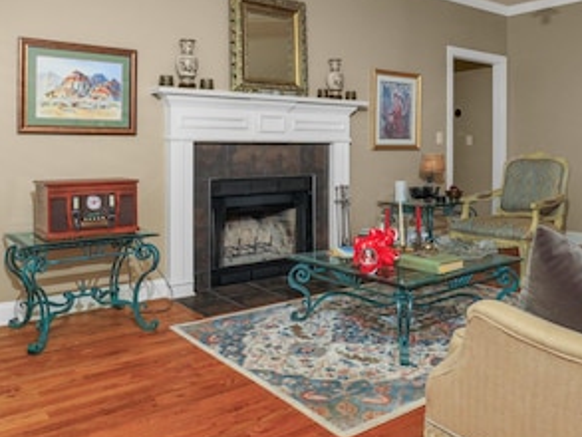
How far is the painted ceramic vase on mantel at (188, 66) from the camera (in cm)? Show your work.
Opposite edges: (187, 38), (187, 87)
Actual size: about 34.2 cm
Apparent size = 87 - 38 = 49 px
Focal length: about 560 px
Depth = focal length * actual size / apparent size = 560 * 34.2 / 49 = 390.9 cm
